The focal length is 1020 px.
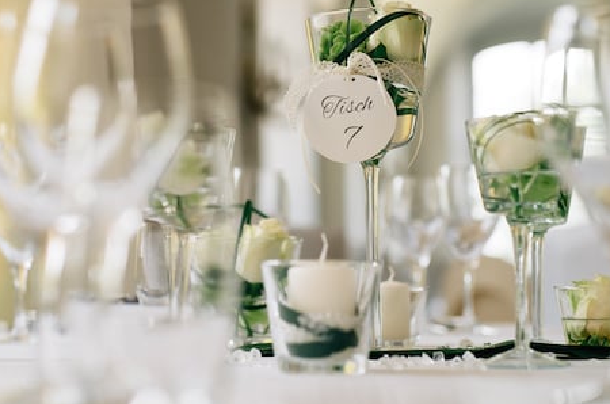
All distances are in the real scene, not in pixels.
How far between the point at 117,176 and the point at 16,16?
0.09 m

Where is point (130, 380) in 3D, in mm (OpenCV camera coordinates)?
(-89, 91, 520)

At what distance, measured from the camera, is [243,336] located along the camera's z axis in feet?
3.11

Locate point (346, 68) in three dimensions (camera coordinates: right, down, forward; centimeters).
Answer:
(3, -11, 86)

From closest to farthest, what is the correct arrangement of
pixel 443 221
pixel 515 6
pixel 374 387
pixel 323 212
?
pixel 374 387 → pixel 443 221 → pixel 323 212 → pixel 515 6

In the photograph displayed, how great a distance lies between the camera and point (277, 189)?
1327mm

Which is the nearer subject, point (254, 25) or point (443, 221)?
point (443, 221)

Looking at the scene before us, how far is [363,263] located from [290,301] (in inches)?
2.3

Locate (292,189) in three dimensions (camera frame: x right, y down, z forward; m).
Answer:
(-0.07, -0.07, 5.80)

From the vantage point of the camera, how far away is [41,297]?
505mm

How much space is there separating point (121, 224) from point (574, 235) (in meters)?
1.80

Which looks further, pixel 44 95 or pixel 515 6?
pixel 515 6

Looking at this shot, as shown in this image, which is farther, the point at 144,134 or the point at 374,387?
the point at 374,387

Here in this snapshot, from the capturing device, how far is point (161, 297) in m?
0.71

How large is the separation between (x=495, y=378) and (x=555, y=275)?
1.35 metres

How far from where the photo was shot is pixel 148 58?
49 cm

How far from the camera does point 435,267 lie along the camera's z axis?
5.55 meters

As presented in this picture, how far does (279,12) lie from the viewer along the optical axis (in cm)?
571

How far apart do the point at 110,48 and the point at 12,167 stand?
0.28 feet

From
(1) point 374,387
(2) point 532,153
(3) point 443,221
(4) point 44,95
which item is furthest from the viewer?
(3) point 443,221

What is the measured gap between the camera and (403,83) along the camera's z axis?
87 centimetres

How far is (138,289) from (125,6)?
1.14 feet

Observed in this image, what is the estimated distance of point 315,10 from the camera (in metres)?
6.19
